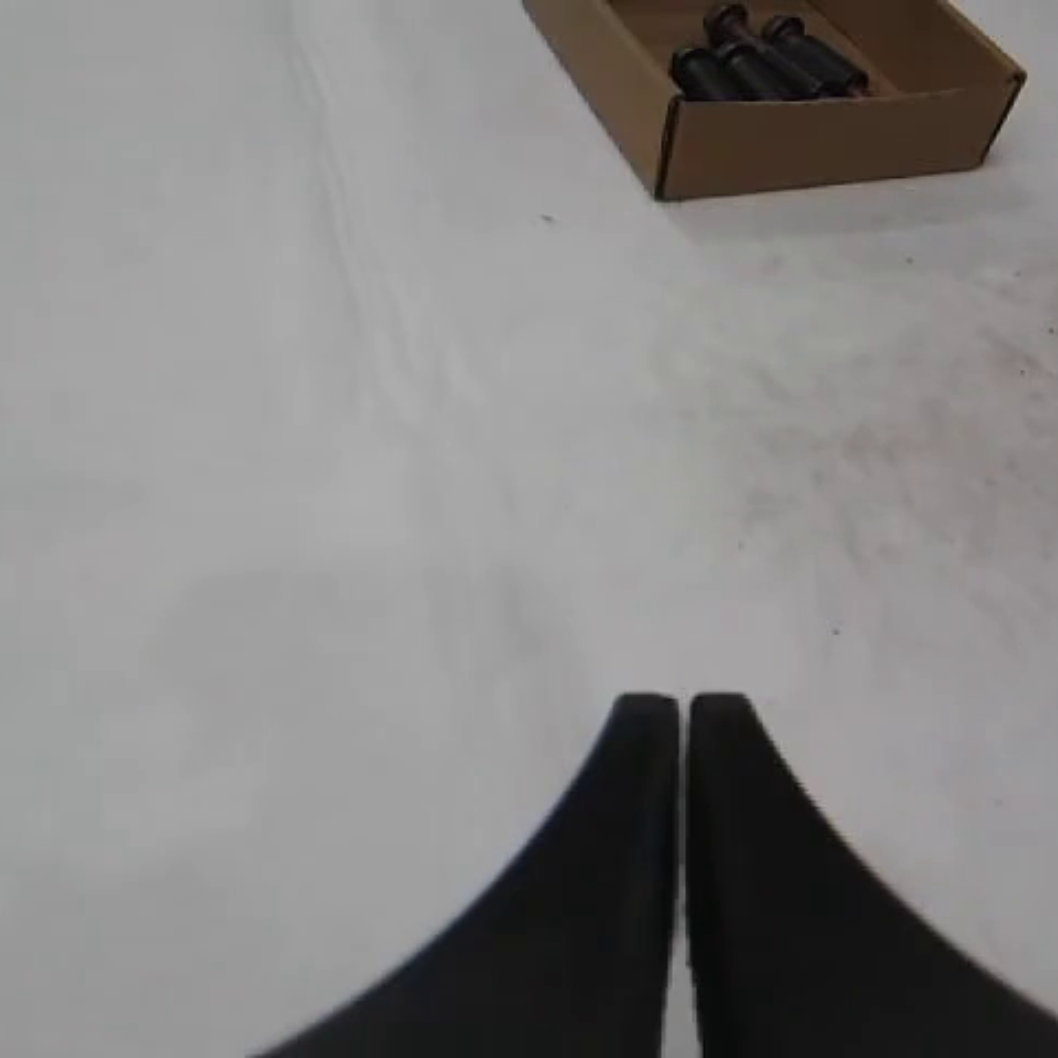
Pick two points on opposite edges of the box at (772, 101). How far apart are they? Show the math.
Physical span ~ 16.4 cm
Opposite edges: (587, 101), (1015, 101)
Span in the image = 1015 - 587 = 428 px
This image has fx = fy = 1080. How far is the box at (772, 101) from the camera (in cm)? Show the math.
Depth = focal length * physical span / span in the image = 1080 * 16.4 / 428 = 41.4 cm
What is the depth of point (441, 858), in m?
0.213
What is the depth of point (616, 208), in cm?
37.8
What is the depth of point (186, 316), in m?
0.301
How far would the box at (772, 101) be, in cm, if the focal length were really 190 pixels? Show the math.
Depth = focal length * physical span / span in the image = 190 * 16.4 / 428 = 7.3 cm
